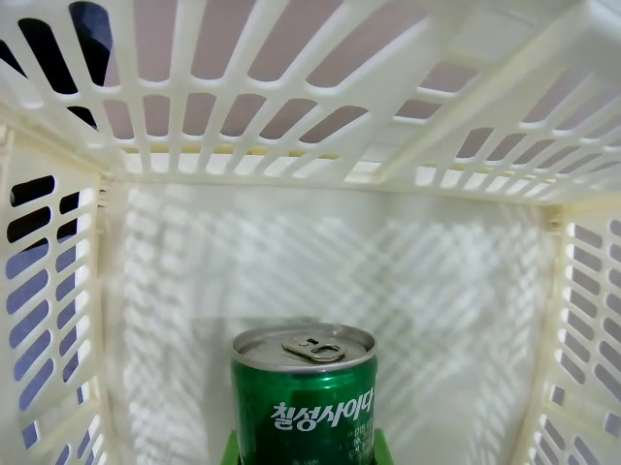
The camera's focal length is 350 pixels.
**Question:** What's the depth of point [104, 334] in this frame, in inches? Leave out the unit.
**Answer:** 6.2

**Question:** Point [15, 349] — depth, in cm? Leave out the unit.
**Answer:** 8.1

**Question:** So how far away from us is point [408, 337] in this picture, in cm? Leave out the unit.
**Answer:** 16.8

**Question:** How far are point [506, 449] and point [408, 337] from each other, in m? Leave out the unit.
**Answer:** 0.110

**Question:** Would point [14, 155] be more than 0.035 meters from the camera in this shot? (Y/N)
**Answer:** Y.

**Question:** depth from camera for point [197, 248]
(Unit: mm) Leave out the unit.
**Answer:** 154

